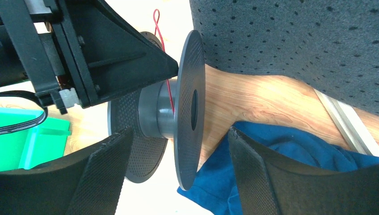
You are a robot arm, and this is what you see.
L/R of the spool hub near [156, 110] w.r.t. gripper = left
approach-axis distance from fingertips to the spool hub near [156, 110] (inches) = 2.3
